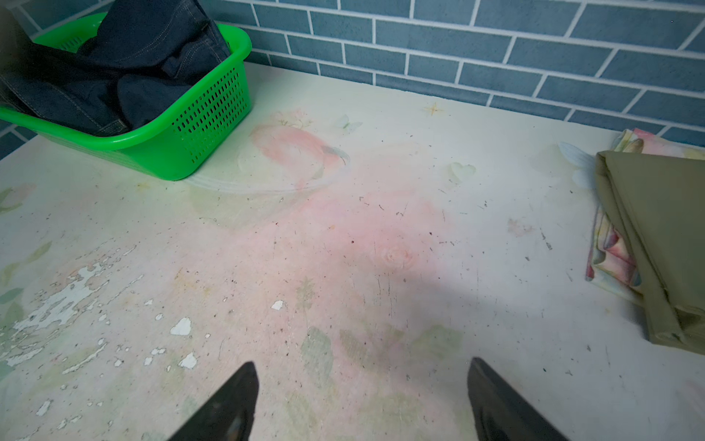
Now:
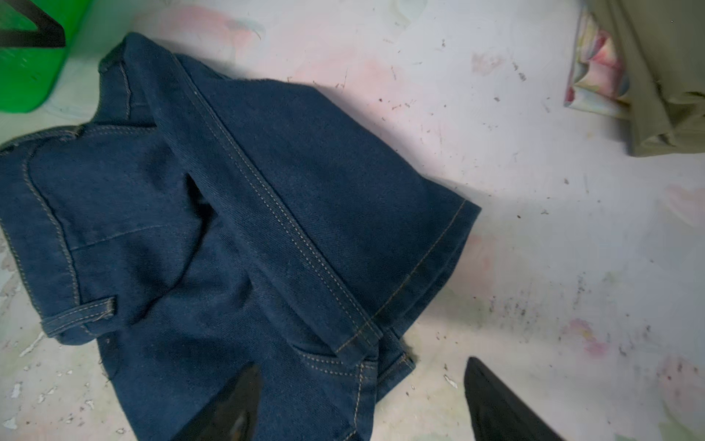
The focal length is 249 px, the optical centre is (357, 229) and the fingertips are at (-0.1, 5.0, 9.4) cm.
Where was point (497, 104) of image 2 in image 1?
[527, 263]
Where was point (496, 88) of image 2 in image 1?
[527, 249]
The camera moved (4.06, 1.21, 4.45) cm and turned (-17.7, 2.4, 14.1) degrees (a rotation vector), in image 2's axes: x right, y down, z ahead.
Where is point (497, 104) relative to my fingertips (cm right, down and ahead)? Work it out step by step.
Same point in image 1: (527, 263)
Lens distortion: small, but non-square pixels can throw off triangulation
Depth by eye ≈ 23.1 cm
Right of the camera ≈ 12.9 cm
Down from the camera ≈ -10.9 cm
From the fingertips = (right, down, depth) − fingertips = (12.9, -10.9, 23.1) − (-0.1, 5.0, 9.4) = (13.0, -15.9, 13.7) cm
Between the fingers? no
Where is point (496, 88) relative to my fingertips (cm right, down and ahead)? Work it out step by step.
Same point in image 1: (527, 249)
Lens distortion: small, but non-square pixels can throw off triangulation
Depth by eye ≈ 23.5 cm
Right of the camera ≈ 13.1 cm
Down from the camera ≈ -12.5 cm
From the fingertips = (right, down, depth) − fingertips = (13.1, -12.5, 23.5) − (-0.1, 5.0, 9.4) = (13.2, -17.5, 14.1) cm
Between the fingers? no
